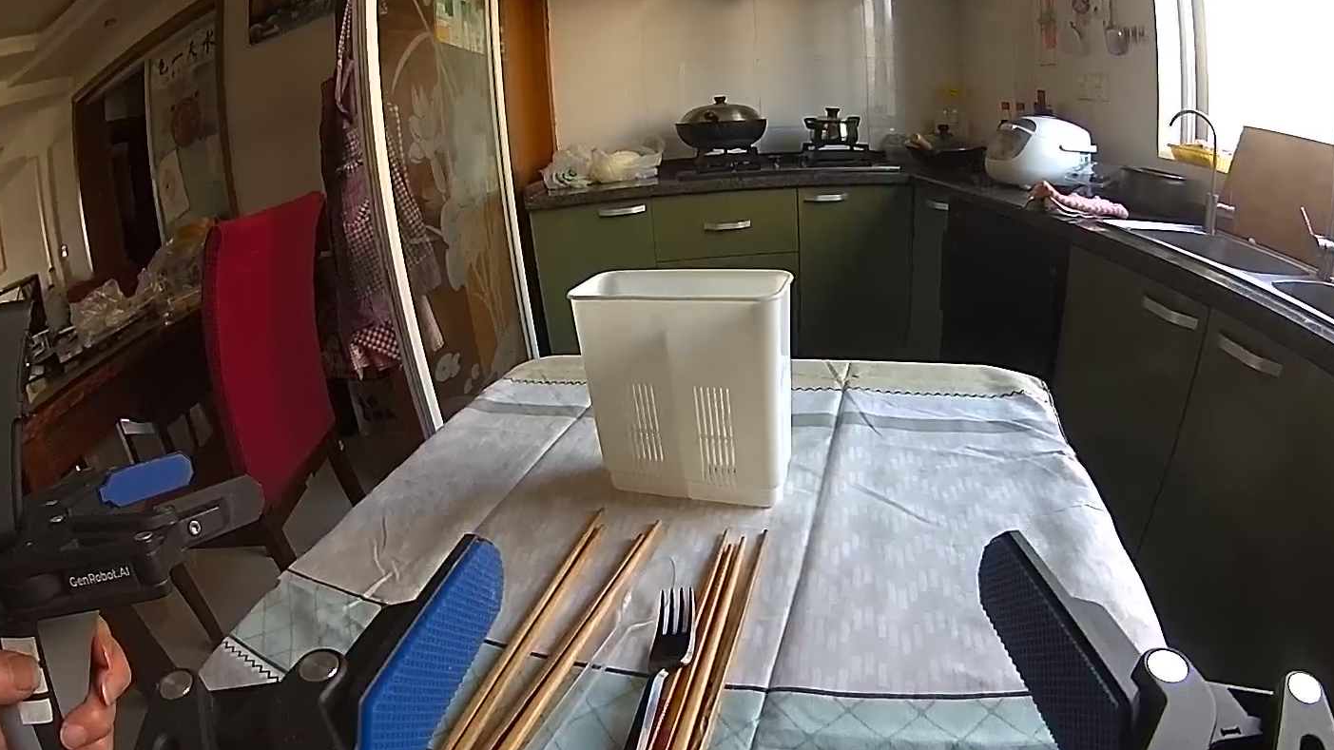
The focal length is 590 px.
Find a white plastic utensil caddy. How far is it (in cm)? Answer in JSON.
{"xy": [687, 353], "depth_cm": 37.0}
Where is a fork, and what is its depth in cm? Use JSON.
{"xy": [671, 649], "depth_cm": 29.3}
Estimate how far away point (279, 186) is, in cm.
209.3
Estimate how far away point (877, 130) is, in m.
2.238
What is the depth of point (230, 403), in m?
0.776
